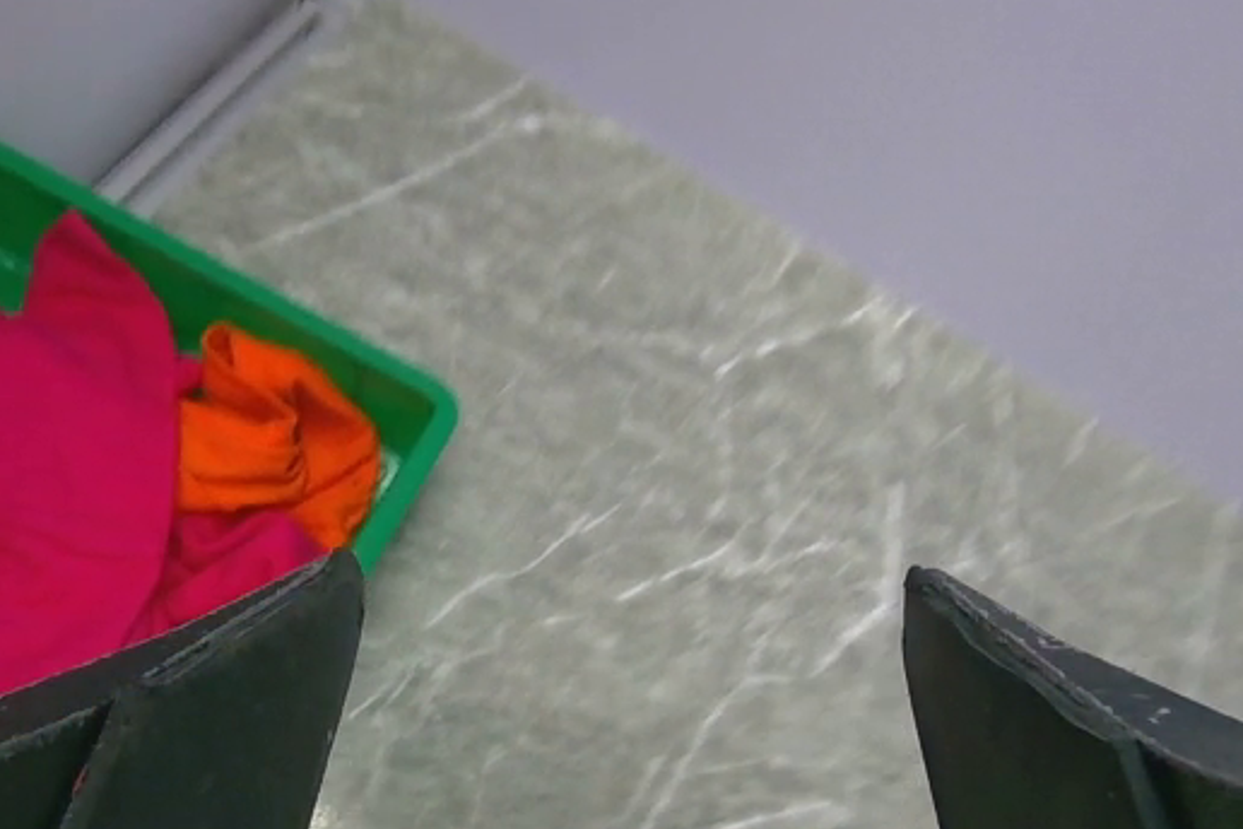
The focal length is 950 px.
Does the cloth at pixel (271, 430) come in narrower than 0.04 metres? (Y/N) N
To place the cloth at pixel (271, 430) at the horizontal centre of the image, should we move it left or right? right
